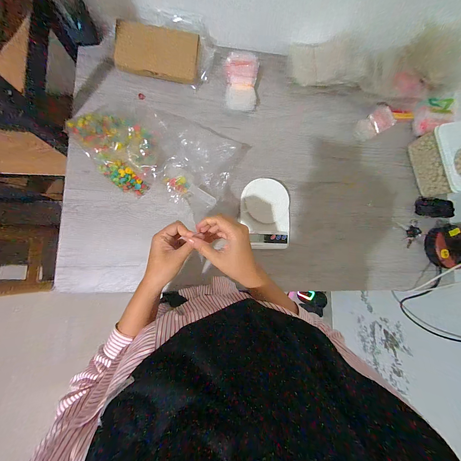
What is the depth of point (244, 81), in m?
0.532
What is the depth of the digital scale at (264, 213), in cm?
51.7
